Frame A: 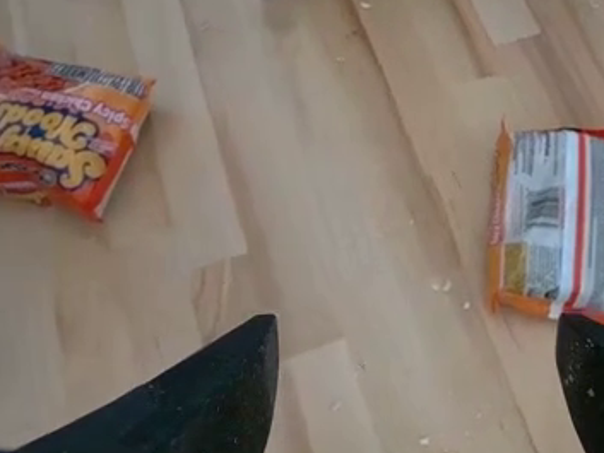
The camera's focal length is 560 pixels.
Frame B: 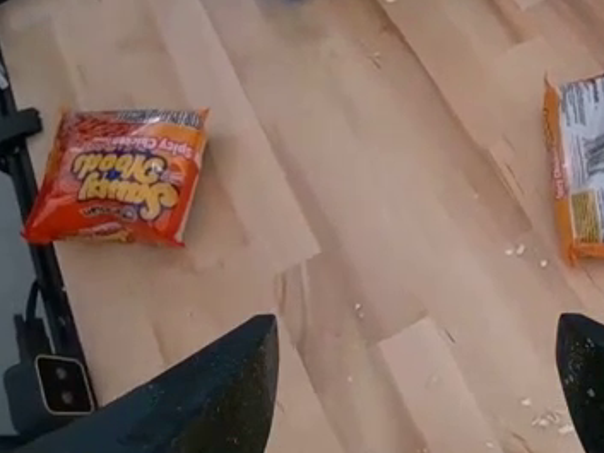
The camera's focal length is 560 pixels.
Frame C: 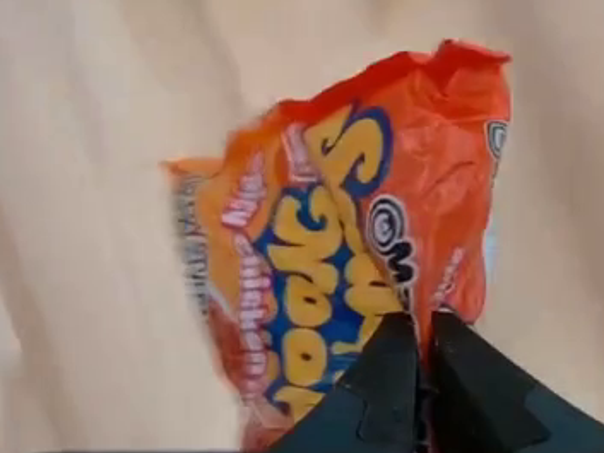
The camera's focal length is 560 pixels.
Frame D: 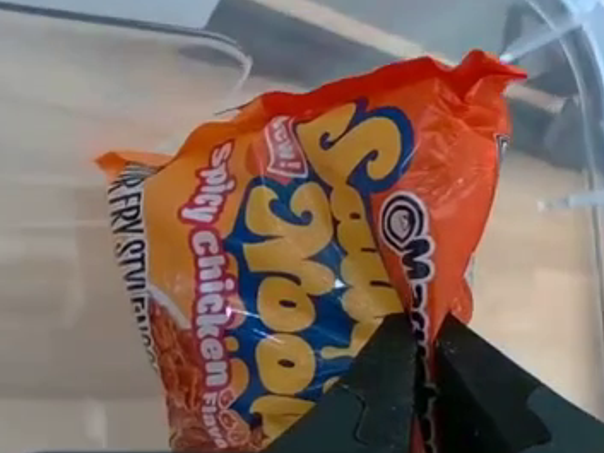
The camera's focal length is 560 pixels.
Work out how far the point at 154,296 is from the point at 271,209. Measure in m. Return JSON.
{"value_m": 0.03}

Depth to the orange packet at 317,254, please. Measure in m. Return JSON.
{"value_m": 0.11}

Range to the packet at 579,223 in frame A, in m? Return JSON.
{"value_m": 0.34}

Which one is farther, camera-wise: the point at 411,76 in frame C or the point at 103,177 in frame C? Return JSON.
{"value": "point at 103,177 in frame C"}

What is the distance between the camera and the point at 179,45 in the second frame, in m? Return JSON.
{"value_m": 0.53}

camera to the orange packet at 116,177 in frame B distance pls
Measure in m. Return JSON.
{"value_m": 0.43}

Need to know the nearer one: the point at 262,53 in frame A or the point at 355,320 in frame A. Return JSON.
{"value": "point at 355,320 in frame A"}

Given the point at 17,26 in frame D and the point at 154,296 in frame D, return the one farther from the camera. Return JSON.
{"value": "point at 17,26 in frame D"}

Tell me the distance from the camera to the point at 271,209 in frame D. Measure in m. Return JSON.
{"value_m": 0.12}

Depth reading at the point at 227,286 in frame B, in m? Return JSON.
{"value_m": 0.43}

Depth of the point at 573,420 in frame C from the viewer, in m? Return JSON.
{"value_m": 0.06}

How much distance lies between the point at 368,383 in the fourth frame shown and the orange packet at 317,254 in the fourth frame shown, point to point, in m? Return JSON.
{"value_m": 0.04}

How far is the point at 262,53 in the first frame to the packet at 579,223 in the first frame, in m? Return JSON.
{"value_m": 0.28}

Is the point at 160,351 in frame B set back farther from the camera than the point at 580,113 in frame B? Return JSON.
{"value": true}

